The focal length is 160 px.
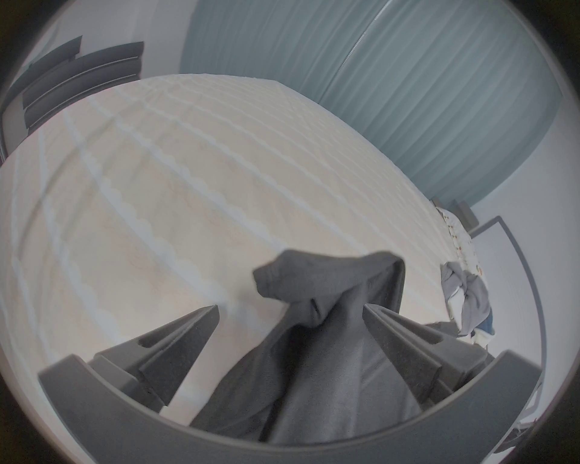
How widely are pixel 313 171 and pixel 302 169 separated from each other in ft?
0.08

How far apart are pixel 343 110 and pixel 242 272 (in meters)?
1.34

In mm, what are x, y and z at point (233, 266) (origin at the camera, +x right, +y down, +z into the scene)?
(-49, 31, 133)

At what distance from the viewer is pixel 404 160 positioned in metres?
1.03

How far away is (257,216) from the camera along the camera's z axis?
17.0 centimetres

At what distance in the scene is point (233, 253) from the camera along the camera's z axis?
138 mm

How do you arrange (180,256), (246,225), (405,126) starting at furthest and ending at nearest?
1. (405,126)
2. (246,225)
3. (180,256)

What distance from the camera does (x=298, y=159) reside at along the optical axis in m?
0.27

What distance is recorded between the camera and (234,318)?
109 millimetres

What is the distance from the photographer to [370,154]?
599mm

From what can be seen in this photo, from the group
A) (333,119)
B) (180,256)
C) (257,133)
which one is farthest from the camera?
(333,119)

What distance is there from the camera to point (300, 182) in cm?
23.1

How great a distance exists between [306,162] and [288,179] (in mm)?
80

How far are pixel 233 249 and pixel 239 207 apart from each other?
4.9 centimetres

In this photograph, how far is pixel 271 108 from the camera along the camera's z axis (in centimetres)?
37.8

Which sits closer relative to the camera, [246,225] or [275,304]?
[275,304]

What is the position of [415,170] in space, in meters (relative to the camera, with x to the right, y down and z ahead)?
(1.050, -0.509, 1.038)

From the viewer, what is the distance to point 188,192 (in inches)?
5.74

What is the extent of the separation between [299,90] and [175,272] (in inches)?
55.64

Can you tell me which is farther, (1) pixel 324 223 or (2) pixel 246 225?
(1) pixel 324 223

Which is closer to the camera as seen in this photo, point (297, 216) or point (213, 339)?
point (213, 339)

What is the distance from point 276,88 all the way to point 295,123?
0.49m

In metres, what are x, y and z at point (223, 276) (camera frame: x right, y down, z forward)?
(-0.056, 0.038, 0.124)
